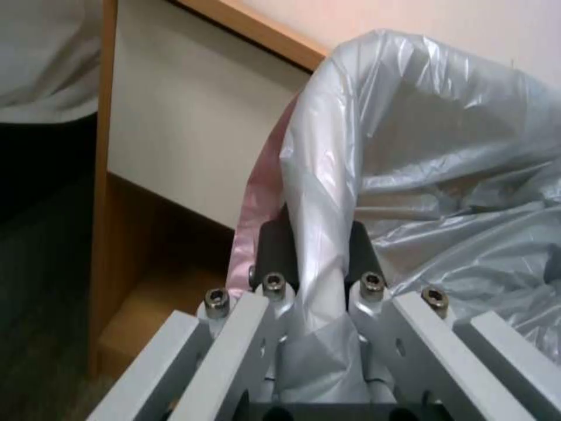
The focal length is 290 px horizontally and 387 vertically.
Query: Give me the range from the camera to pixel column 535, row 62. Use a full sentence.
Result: From where the picture was taken, pixel column 535, row 62 is about 52.1 cm away.
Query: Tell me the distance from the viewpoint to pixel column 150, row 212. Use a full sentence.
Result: The depth of pixel column 150, row 212 is 46.8 cm.
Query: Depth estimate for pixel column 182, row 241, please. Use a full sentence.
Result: Relative to the camera, pixel column 182, row 241 sits at a depth of 61.6 cm.
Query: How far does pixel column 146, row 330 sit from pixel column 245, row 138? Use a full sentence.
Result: Between pixel column 245, row 138 and pixel column 146, row 330, the distance is 31.0 cm.
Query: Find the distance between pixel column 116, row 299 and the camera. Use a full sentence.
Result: The distance from the camera to pixel column 116, row 299 is 43.5 cm.
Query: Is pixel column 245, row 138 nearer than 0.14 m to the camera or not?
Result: No.
